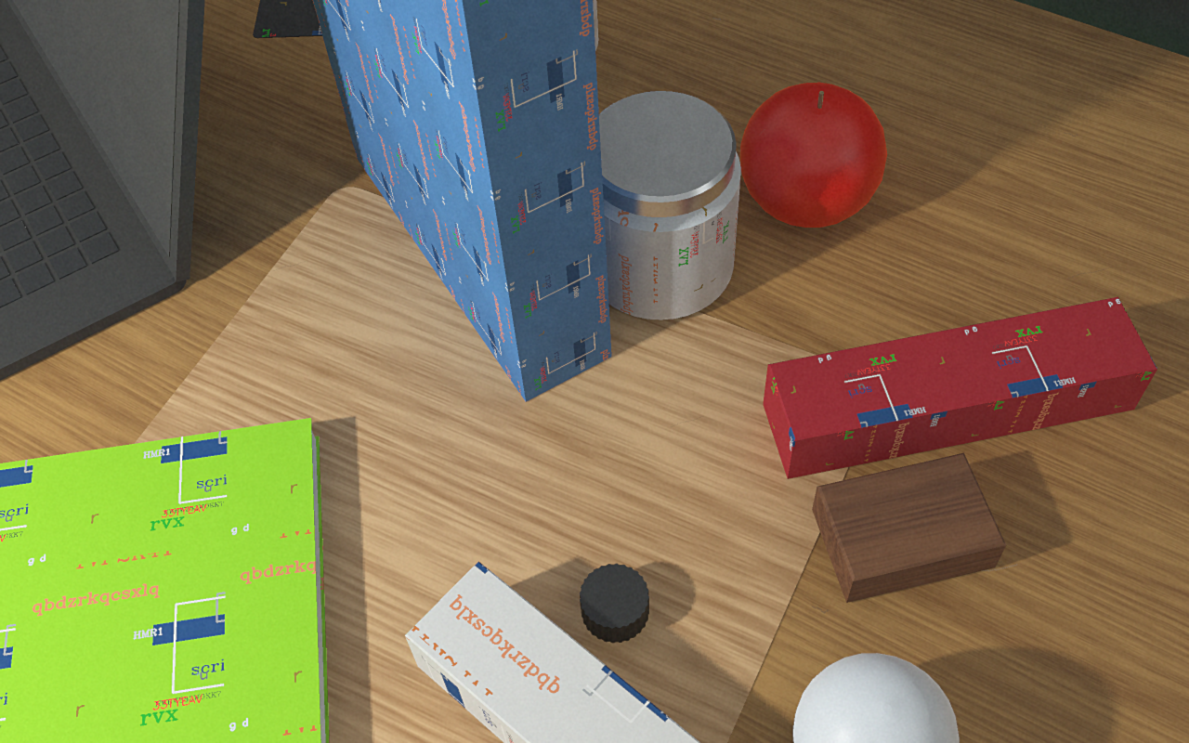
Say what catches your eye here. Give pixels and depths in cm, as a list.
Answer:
- cap (614, 603): 58.6 cm
- jar (668, 203): 61.6 cm

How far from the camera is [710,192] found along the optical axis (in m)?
0.62

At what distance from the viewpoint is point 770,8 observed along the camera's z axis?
0.83 meters

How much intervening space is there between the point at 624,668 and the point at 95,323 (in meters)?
0.34

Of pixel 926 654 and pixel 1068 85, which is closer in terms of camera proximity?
pixel 926 654

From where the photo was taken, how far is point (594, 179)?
565 millimetres

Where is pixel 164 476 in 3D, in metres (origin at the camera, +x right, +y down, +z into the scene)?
(-0.210, 0.052, 0.631)

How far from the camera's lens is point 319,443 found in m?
0.66

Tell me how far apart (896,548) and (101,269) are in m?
0.45

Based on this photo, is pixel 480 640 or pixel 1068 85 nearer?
pixel 480 640

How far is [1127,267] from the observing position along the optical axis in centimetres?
70.3

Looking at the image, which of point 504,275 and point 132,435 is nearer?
point 504,275

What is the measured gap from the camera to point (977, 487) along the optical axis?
602 mm

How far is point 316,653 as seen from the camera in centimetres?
57.7

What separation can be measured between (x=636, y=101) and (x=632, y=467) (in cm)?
18.4

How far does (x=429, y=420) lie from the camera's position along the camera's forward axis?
2.183 feet

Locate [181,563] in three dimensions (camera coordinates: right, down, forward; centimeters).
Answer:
(-19.4, 9.0, 60.5)

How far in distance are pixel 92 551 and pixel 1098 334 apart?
1.626 ft
